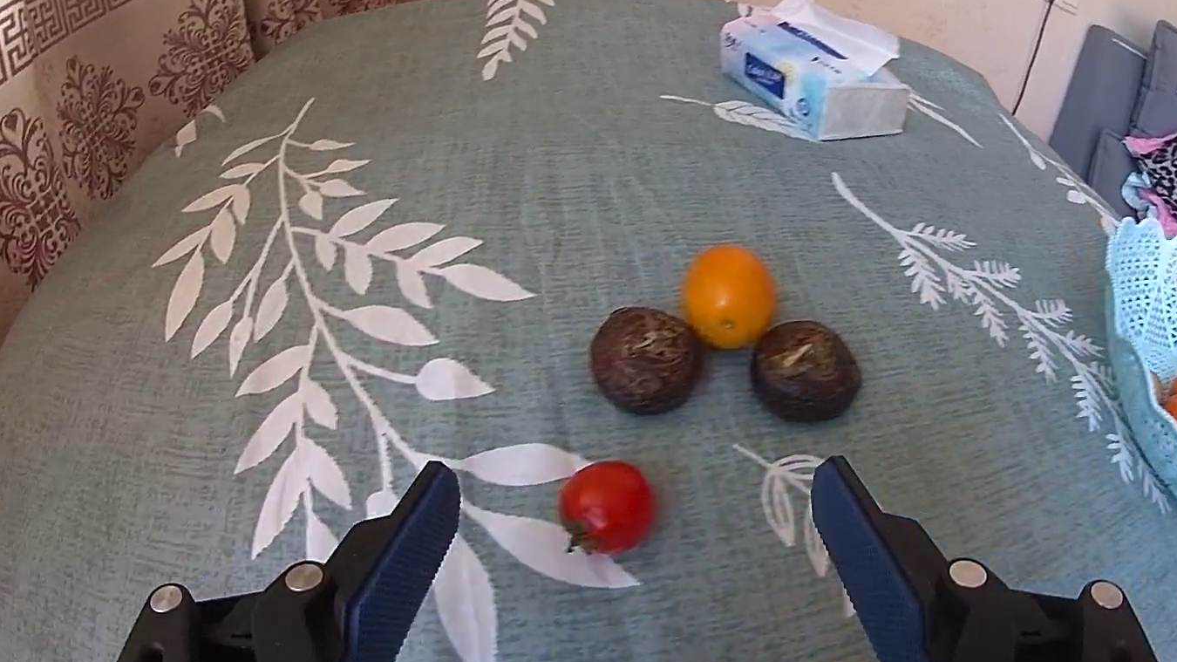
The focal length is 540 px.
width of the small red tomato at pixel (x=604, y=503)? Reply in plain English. Maybe 2.6cm.
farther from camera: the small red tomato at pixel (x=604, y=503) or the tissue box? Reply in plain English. Probably the tissue box.
